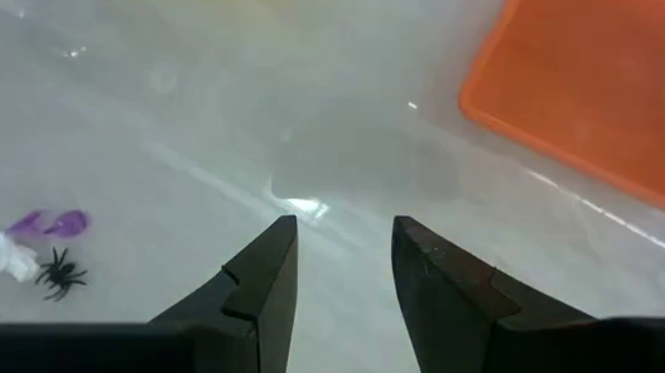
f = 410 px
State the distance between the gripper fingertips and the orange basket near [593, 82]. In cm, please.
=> 17.8 cm.
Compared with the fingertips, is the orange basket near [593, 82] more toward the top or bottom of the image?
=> Top.
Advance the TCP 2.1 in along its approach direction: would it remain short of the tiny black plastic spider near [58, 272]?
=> Yes.
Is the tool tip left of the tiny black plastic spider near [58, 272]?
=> No.
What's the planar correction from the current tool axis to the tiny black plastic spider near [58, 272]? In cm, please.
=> Left: 16.9 cm, down: 9.1 cm.
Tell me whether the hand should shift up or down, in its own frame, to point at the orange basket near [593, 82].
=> Up.
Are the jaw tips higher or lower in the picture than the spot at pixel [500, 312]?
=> Higher.
